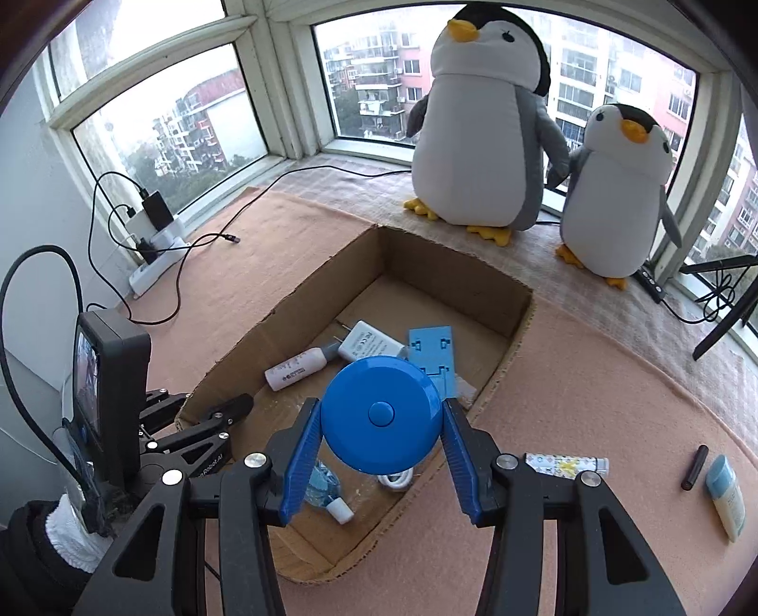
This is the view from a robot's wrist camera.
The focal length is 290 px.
How much is the width of the round blue disc at pixel (380, 409)?
1) 23 mm
2) 187 mm
3) 94 mm
4) 47 mm
4

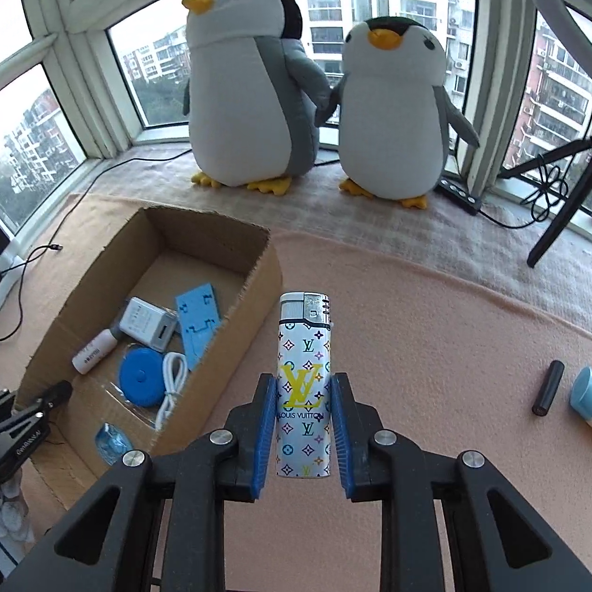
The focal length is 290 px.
How much is the width of the lighter? Report lengths in mm.
20 mm

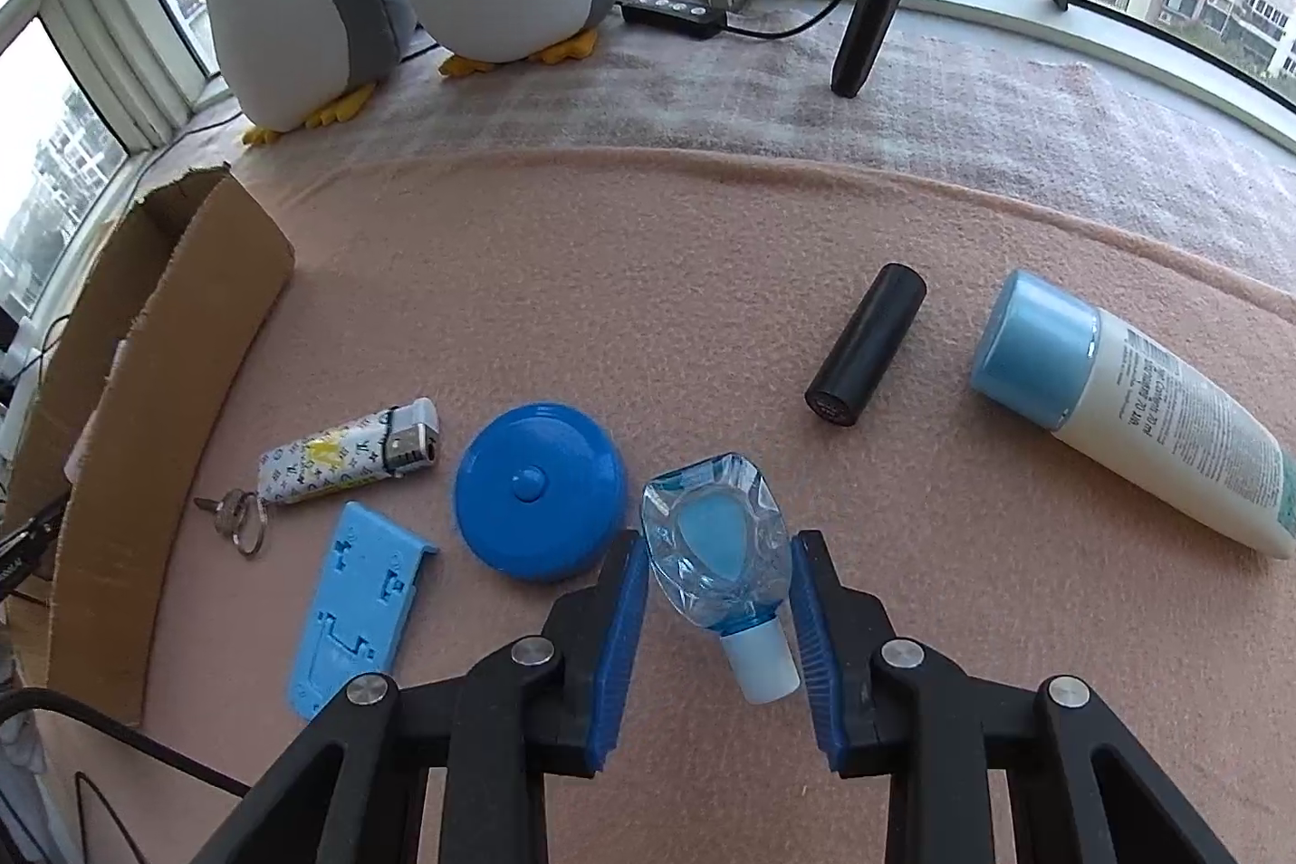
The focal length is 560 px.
How much is the width of the black cylinder?
1) 16 mm
2) 27 mm
1

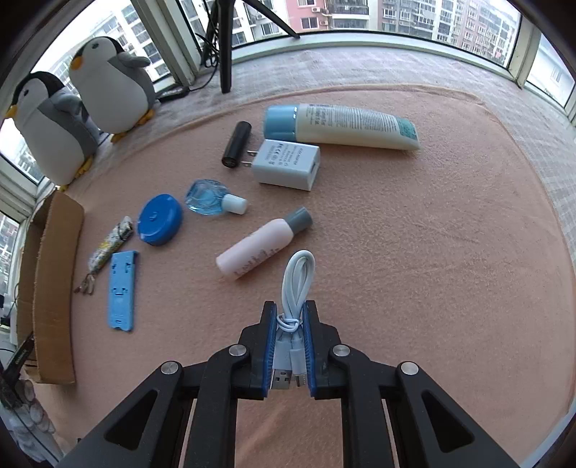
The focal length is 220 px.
How much is the width of the pink bottle?
1) 20 mm
2) 43 mm
3) 93 mm
1

